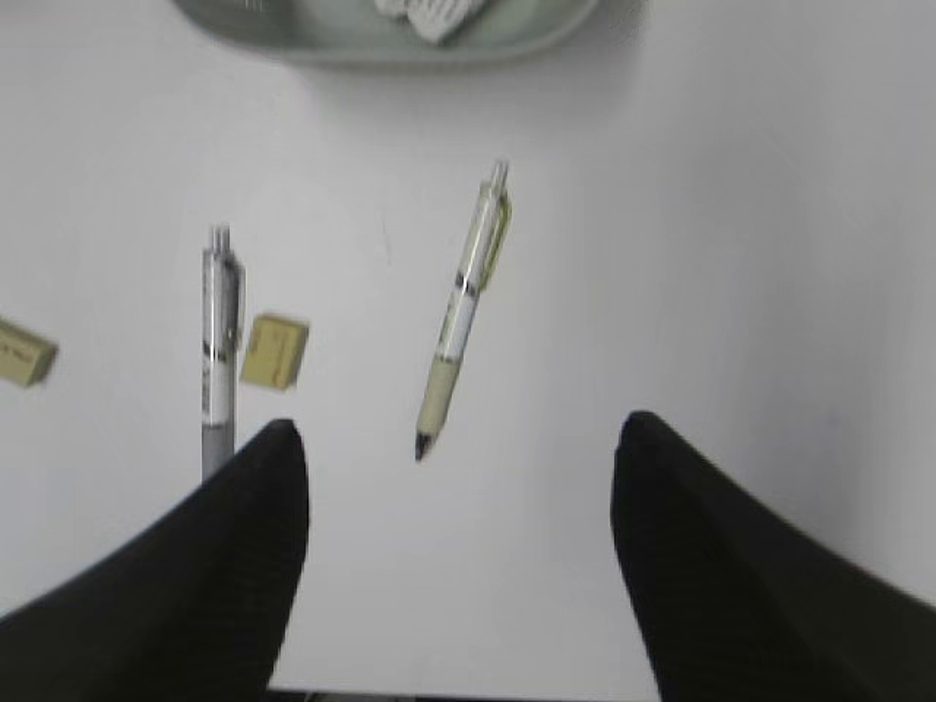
- When passing the eraser near x=278, y=337 over to the pen near x=492, y=211, does the object travel leftward in the photo?
- no
- After exchanging the two side halves of this picture, would the right half contain the eraser near x=278, y=337?
- yes
